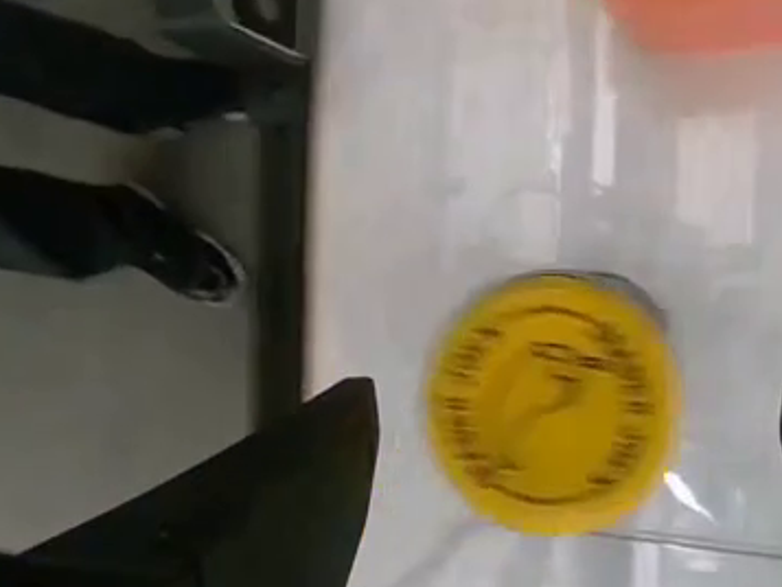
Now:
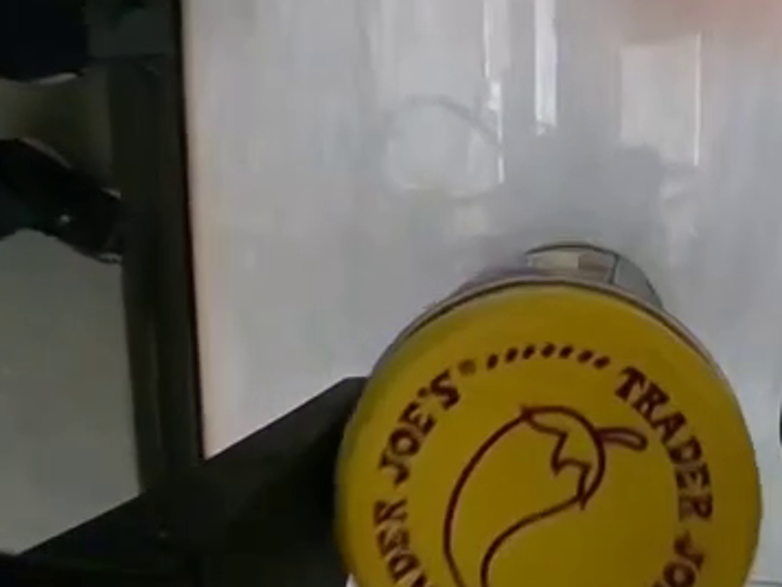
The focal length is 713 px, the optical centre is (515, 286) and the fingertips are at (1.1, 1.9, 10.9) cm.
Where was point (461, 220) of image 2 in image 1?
[523, 252]
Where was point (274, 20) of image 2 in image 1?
[381, 99]
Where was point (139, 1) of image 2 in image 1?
[280, 83]
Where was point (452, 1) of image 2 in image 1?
[520, 87]
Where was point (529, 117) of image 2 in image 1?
[580, 176]
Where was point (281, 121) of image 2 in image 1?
[384, 172]
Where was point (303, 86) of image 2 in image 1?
[402, 147]
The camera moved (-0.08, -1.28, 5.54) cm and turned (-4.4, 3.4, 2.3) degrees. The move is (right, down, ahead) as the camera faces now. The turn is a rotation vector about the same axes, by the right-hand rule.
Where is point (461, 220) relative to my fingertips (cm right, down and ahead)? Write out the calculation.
Same point in image 1: (523, 252)
Lens distortion: small
Without the rotation = (523, 252) rotated by (4.4, -3.4, -2.3) degrees = (478, 197)
Disparity in y = 197 - 220 = -23 px
Pixels from centre = 197 - 286 = -89 px
Depth = (focal length * move down - pixels from centre * move ahead) / disparity = (713 * (-1.28) - (-89) * 5.54) / (-23) = (-912.64 - (-493.06)) / (-23) = -419.58 / (-23) = 18.2 cm
Right of the camera = (x - centre x) * depth / focal length = (461 - 515) * 18.2 / 713 = -1.4 cm
Down from the camera = (y - centre y) * depth / focal length = (220 - 286) * 18.2 / 713 = -1.7 cm
Offset = (right, down, depth) - fingertips = (-1.4, -1.7, 18.2) - (1.1, 1.9, 10.9) = (-2.5, -3.6, 7.3) cm
Between the fingers? no
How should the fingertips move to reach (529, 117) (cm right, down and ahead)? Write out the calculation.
Same point in image 1: (580, 176)
Lens distortion: small
Without the rotation = (580, 176) rotated by (4.4, -3.4, -2.3) degrees = (533, 118)
Disparity in x = 533 - 529 = 4 px, too small to triangulate
Depth by eye ≈ 18.4 cm
Right of the camera = (x - centre x) * depth / focal length = (529 - 515) * 18.4 / 713 = 0.4 cm
Down from the camera = (y - centre y) * depth / focal length = (117 - 286) * 18.4 / 713 = -4.4 cm
Offset = (right, down, depth) - fingertips = (0.4, -4.4, 18.4) - (1.1, 1.9, 10.9) = (-0.7, -6.3, 7.5) cm
Between the fingers? no
